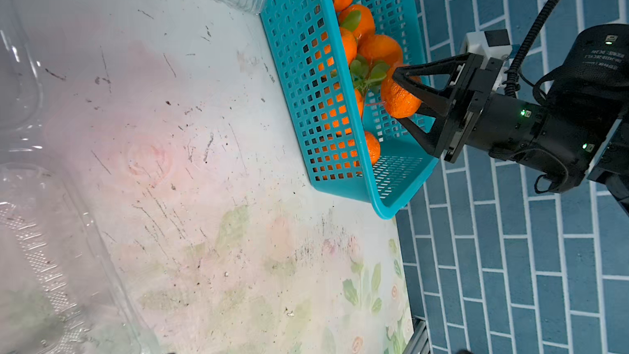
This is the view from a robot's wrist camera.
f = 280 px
Up or down, and how much, to bring the fingers in line with the orange at pixel column 400, row 103 in the wrist camera picture (cm)? Number only. Count up as positive.
Answer:
+3.0
what depth is the orange at pixel column 400, row 103 at
Answer in cm. Number only.
Answer:
34.1
In this picture, how far from the camera is the basket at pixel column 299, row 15 (cm)? Number only.
Answer:
26.6
You're looking through the wrist camera. How would you move to aim straight at the basket (cm)? Number only. Use signs: + is right and up.
Answer:
-1.8, +11.3
